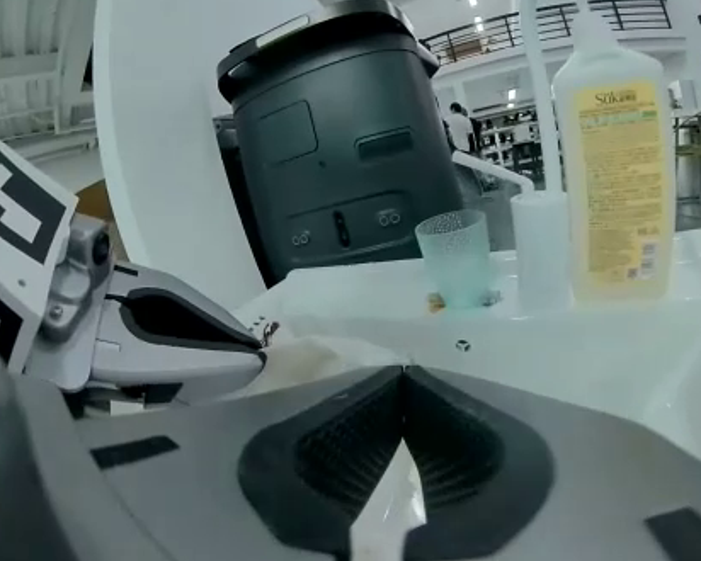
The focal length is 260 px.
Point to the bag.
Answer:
(378,524)

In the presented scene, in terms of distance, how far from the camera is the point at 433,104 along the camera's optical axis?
0.483 metres

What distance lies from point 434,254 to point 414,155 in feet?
1.089

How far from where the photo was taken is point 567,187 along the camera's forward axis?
15.7 centimetres

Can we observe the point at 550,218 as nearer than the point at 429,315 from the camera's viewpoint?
Yes

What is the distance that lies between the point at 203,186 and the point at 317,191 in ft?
0.887

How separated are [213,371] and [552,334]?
282mm

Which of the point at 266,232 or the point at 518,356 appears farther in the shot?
the point at 266,232

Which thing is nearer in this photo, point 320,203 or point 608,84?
point 608,84

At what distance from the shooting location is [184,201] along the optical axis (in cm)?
52.6

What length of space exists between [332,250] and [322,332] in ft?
0.958

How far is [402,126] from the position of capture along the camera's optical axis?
47.3 centimetres

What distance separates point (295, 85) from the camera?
1.612 ft

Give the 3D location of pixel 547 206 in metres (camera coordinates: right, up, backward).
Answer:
(0.172, 0.062, -0.178)

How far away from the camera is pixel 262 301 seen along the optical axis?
0.455 m

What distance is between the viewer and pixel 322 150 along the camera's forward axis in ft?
1.755

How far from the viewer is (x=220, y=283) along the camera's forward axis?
604 mm

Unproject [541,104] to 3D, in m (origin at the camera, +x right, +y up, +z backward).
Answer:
(0.156, 0.147, -0.145)
